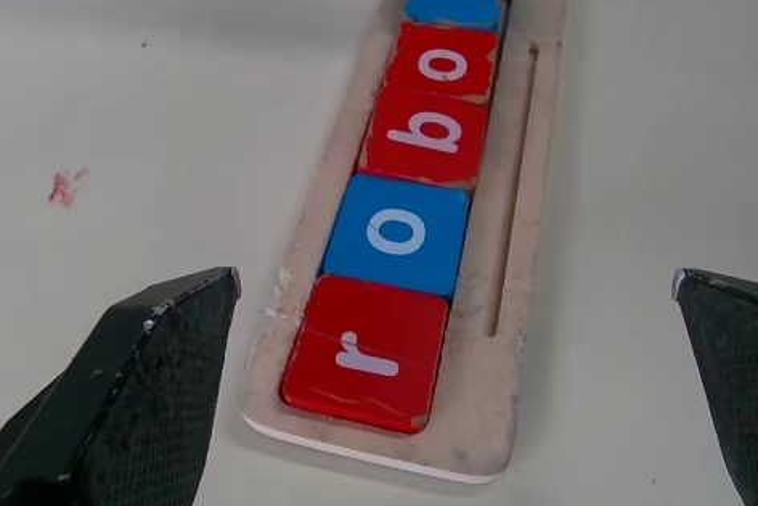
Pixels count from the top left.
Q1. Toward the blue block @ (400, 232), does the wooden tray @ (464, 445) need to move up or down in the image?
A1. up

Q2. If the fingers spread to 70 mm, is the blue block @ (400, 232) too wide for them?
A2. No.

